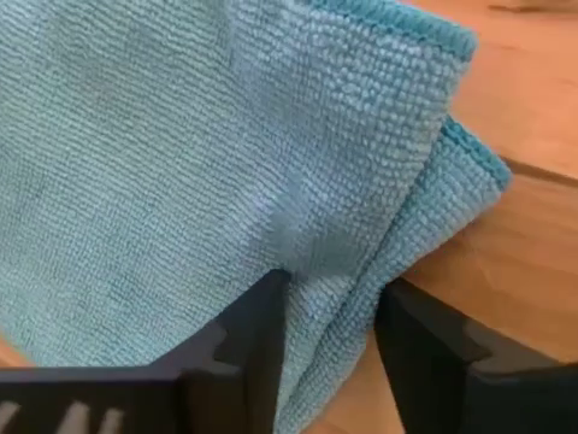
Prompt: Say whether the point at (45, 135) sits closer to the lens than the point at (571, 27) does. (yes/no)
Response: no

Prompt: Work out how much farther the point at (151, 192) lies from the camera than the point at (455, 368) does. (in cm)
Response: 6 cm

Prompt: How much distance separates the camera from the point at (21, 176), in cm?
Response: 13 cm

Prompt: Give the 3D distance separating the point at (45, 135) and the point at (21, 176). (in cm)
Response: 2 cm

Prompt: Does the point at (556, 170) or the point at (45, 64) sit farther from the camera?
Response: the point at (45, 64)

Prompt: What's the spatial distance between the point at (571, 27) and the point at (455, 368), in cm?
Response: 8 cm

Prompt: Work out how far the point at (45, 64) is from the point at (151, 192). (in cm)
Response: 5 cm

